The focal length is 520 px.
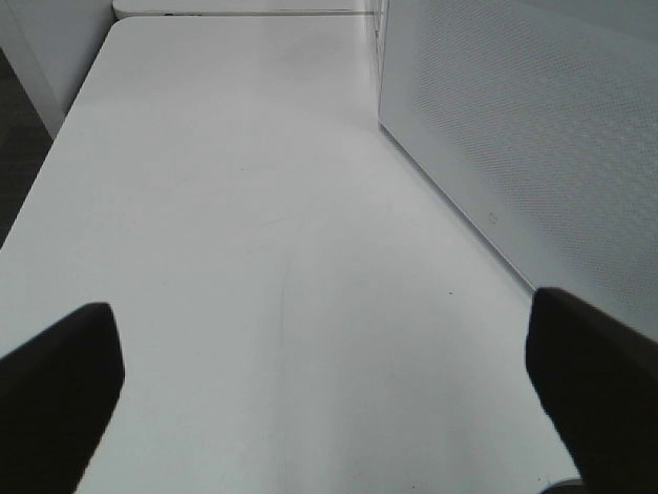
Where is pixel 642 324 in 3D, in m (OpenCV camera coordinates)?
(0.189, 0.046, 0.319)

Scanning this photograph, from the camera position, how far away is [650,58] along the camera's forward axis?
0.254m

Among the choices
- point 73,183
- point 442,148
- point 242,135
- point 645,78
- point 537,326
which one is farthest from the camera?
point 242,135

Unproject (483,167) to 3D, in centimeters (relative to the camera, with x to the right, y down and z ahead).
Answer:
(12.2, -6.3, 40.8)

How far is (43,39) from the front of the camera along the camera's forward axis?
0.520 metres

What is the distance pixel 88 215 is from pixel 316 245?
0.210 m

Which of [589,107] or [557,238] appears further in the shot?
[557,238]

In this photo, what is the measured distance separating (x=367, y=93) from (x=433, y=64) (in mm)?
170

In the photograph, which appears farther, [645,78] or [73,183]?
[73,183]

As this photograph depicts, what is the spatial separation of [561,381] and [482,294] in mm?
320

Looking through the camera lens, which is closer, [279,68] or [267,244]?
[267,244]

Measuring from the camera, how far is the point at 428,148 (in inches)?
18.55

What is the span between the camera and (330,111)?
559mm

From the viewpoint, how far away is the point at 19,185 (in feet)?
4.784

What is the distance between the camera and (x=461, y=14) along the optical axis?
36.5 centimetres

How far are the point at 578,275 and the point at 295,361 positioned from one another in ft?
0.680

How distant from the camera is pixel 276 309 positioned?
0.414 metres

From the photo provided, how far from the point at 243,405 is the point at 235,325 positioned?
0.063 metres

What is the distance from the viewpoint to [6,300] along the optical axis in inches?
16.53

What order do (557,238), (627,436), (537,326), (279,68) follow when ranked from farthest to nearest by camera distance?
(279,68) > (557,238) > (537,326) > (627,436)

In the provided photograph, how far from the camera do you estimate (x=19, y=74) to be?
0.519 m

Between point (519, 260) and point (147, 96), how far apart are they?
431 millimetres

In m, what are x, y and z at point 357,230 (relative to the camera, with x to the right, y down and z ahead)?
(0.025, -0.015, 0.461)
